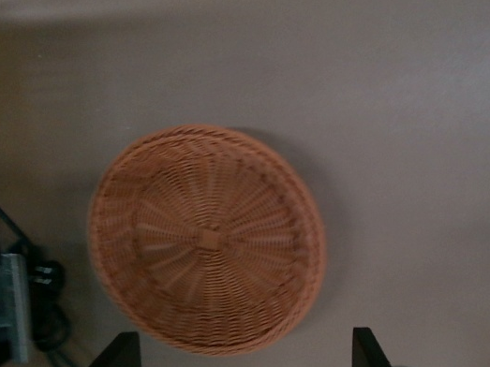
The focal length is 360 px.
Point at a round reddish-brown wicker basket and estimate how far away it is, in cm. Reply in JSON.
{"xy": [208, 245], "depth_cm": 48.2}
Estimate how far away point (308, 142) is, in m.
0.451
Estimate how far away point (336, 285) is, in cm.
49.1
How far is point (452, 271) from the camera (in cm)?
47.3
